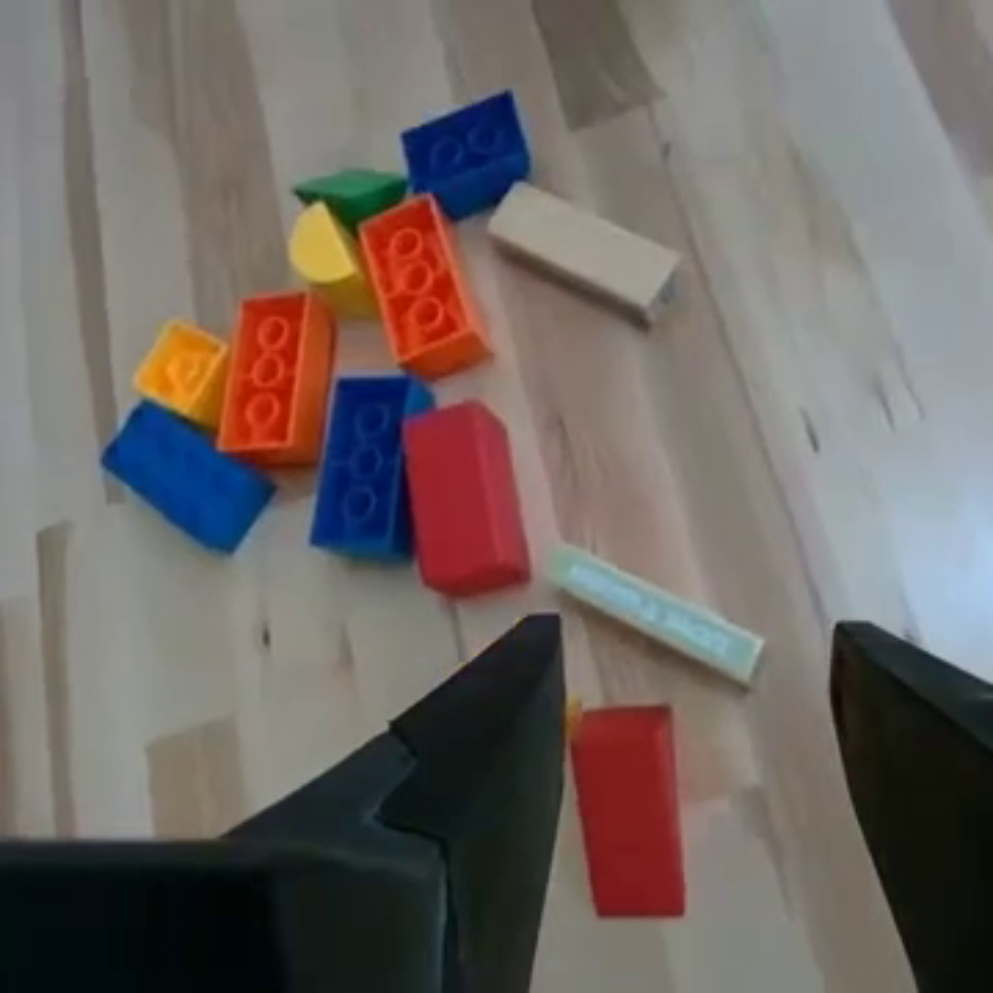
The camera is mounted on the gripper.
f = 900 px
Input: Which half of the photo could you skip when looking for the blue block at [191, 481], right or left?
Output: right
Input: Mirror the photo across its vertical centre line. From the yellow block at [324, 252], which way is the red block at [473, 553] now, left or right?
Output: left
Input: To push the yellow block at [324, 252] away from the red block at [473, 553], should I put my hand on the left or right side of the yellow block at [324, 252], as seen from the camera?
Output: right
